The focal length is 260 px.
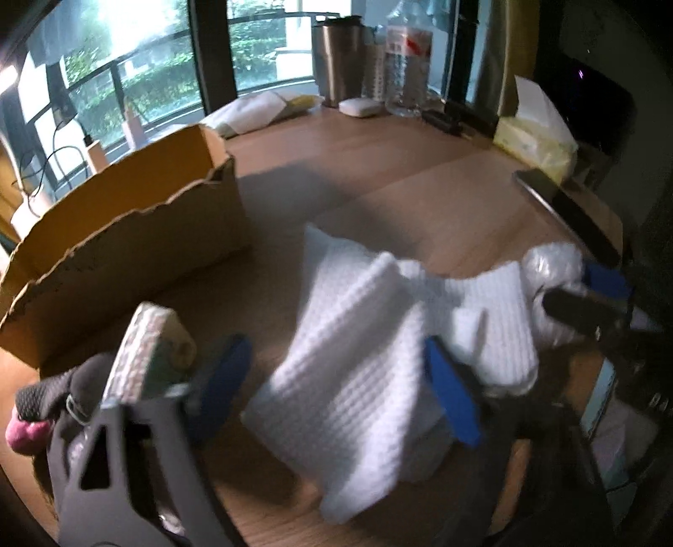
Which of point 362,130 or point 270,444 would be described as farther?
point 362,130

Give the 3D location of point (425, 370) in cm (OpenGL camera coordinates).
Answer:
(4.0, -4.3, -10.3)

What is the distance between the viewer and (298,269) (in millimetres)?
167

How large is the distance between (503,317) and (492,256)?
73 mm

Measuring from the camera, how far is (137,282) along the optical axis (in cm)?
13.2

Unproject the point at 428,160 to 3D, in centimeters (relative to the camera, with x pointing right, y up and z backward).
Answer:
(10.6, 12.4, -25.4)

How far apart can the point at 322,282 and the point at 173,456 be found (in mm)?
118

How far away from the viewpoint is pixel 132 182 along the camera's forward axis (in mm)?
179

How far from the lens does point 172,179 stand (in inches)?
8.01

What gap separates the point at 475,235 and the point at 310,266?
0.431 feet

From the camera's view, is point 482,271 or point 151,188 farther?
point 151,188

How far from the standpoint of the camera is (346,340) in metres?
0.109

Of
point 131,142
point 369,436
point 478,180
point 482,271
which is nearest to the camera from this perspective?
point 369,436

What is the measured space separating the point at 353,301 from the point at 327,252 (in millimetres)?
53

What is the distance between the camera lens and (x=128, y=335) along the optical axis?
8.4 cm

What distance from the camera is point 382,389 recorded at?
10.1cm

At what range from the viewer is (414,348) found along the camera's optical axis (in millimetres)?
108
